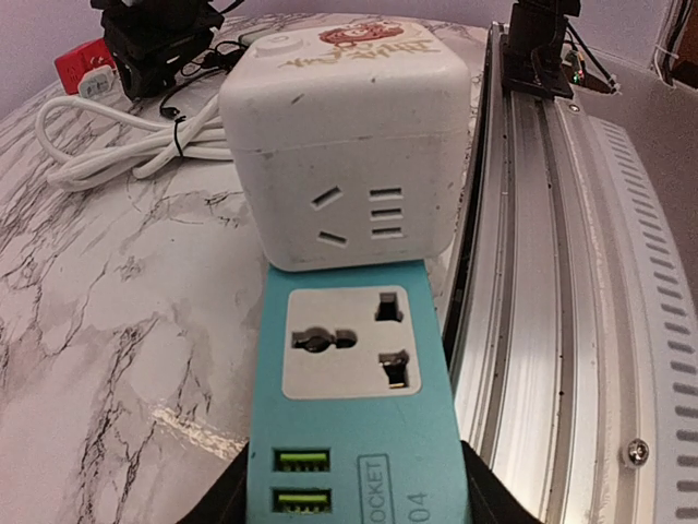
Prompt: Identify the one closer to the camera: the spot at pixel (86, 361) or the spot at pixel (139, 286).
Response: The spot at pixel (86, 361), I think.

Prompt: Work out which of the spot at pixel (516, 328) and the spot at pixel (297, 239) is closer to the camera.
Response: That's the spot at pixel (297, 239).

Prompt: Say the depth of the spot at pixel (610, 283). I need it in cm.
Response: 14.8 cm, roughly.

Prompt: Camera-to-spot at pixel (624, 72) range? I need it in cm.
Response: Its depth is about 36.9 cm.

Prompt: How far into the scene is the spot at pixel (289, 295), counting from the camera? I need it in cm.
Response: Roughly 10.2 cm from the viewpoint.

